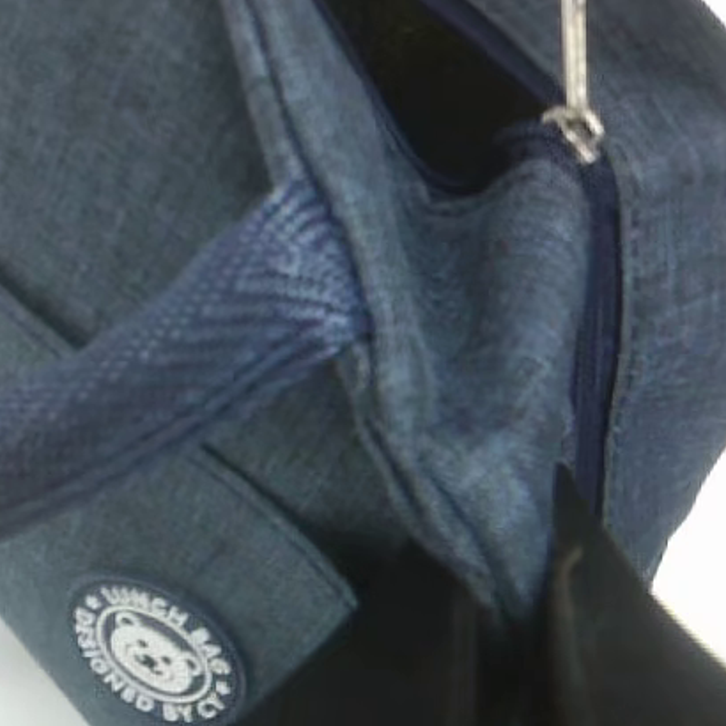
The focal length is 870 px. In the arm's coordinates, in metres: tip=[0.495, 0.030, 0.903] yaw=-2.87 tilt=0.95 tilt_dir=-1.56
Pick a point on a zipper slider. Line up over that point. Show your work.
Zipper slider: at (578, 133)
Going straight down, the gripper lands at: (315, 690)
Offset right in the picture ≈ -0.003 m
Offset up in the picture ≈ 0.048 m
Picture right, in the arm's axes = (cos(yaw), sin(yaw)) = (cos(-2.87), sin(-2.87)) = (-0.963, -0.268)
Picture up, in the arm's axes = (-sin(yaw), cos(yaw)) = (0.268, -0.963)
Move = offset right × picture right + offset up × picture up = -0.003 × (-0.963, -0.268) + 0.048 × (0.268, -0.963) = (0.016, -0.045) m
Goal = tip + move = (0.495, 0.030) + (0.016, -0.045) = (0.511, -0.015) m
Length of the move = √(0.016² + (-0.045)²) = 0.048 m
Already lined up (within 0.02 m)? 0.048 ≥ 0.02, so no
